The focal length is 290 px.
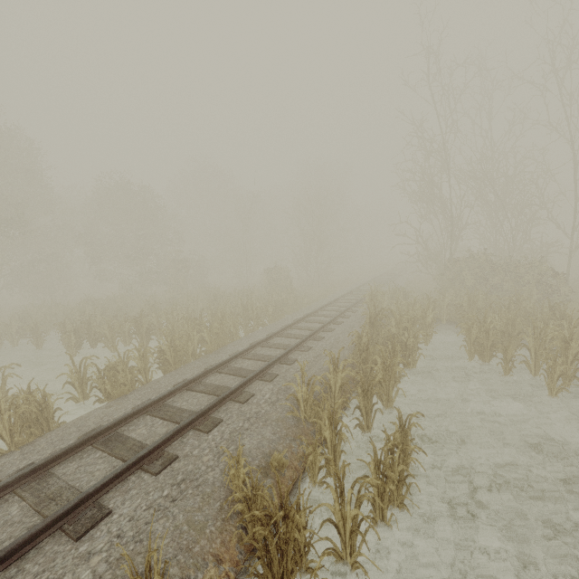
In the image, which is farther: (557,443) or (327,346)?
(327,346)

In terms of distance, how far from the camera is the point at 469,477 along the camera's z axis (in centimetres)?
559

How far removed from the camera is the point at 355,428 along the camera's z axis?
261 inches

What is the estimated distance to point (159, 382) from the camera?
29.6ft

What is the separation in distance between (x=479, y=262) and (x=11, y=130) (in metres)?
33.7

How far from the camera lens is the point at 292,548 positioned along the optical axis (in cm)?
384

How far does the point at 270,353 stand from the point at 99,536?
6.80 meters

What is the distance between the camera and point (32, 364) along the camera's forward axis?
1374cm

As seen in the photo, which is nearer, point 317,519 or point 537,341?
point 317,519

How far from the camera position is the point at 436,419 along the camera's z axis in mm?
7387

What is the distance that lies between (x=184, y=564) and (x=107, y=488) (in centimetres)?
186

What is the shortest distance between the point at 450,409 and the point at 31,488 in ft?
29.7

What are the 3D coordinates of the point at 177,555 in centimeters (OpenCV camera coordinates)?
(-146, 348, 378)

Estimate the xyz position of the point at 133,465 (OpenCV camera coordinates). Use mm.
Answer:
(-2727, 3075, 5059)

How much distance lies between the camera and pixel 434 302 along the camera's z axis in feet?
44.5

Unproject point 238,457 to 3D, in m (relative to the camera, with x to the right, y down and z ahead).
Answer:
(-0.81, 2.66, 4.59)

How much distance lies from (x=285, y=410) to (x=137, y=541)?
3.62m

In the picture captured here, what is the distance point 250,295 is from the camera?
19000 millimetres

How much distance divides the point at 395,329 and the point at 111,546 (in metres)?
9.47

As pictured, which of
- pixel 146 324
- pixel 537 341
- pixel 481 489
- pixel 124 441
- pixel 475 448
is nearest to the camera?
pixel 481 489

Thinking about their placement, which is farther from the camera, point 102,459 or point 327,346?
point 327,346

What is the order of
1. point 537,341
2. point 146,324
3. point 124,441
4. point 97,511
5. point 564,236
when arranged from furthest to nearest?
1. point 564,236
2. point 146,324
3. point 537,341
4. point 124,441
5. point 97,511
